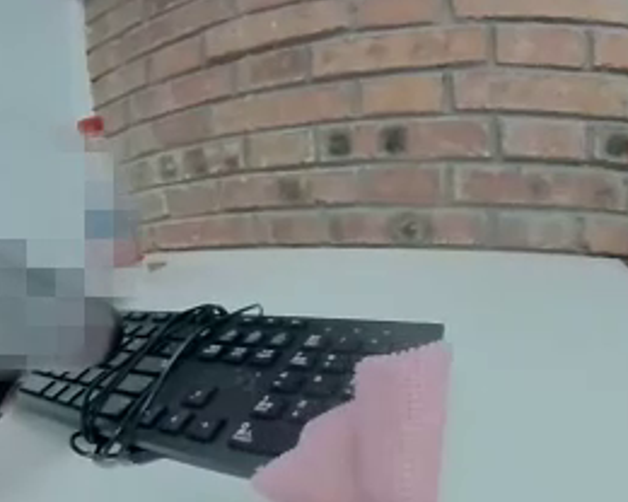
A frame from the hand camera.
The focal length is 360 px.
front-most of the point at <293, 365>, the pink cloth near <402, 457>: pink cloth near <402, 457>
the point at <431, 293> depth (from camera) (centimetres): 33.5
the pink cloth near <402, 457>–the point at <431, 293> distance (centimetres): 27.4
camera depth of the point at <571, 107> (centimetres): 38.2
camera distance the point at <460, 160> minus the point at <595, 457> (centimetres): 34.6
